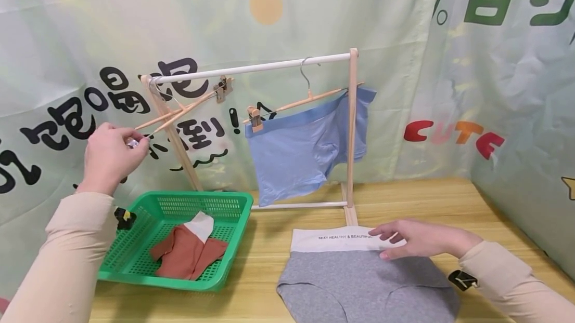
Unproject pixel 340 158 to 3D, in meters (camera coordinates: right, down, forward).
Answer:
(0.156, -0.011, 0.711)

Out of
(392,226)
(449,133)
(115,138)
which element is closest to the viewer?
(115,138)

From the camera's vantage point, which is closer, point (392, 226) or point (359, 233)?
point (392, 226)

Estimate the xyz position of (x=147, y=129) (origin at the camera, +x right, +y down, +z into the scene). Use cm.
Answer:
(-33.1, -8.5, 57.4)

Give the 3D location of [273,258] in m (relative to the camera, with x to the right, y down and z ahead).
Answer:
(-0.033, 0.261, 0.602)

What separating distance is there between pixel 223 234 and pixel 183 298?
18.1 centimetres

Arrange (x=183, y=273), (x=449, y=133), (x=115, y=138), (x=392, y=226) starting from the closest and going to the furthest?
(x=115, y=138) < (x=392, y=226) < (x=183, y=273) < (x=449, y=133)

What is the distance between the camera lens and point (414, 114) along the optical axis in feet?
2.02

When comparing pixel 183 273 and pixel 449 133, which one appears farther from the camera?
pixel 449 133

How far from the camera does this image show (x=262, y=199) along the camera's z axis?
545 millimetres

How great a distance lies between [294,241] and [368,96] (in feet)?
1.44

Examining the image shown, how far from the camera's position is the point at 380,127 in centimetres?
64.4

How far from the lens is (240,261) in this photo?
2.006 feet

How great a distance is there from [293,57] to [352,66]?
0.453 feet

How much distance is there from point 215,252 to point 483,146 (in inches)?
29.48

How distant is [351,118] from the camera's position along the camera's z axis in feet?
1.71

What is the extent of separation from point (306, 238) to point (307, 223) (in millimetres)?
54

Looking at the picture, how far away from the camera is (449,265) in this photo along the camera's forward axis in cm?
52.0

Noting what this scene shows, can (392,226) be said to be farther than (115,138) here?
Yes

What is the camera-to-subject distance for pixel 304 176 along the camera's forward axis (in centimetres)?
61.3

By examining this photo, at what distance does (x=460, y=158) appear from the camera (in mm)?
705

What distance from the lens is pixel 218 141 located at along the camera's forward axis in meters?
0.72

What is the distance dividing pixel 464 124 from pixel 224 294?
0.74 metres
